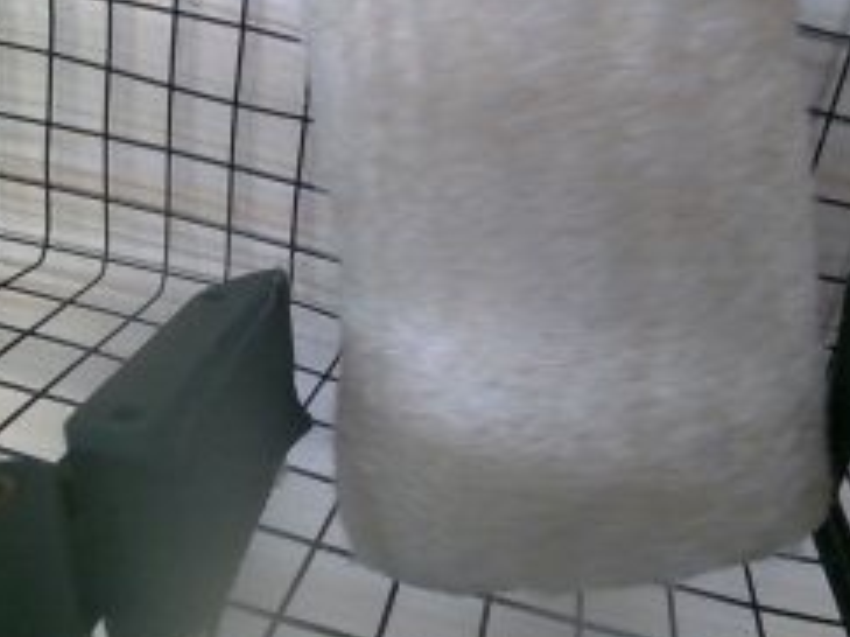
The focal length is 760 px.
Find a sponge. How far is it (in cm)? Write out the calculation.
Location: (561, 103)
Endpoints: (338, 251), (809, 218)
Size in pixels = sqrt((809 - 338)^2 + (251 - 218)^2) = 472 px
Physical size ≈ 4.9 cm
Depth = focal length * physical size / size in pixels = 760 * 4.9 / 472 = 7.9 cm
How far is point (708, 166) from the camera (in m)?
0.074
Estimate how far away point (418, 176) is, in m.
0.075
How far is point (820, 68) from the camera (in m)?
0.125
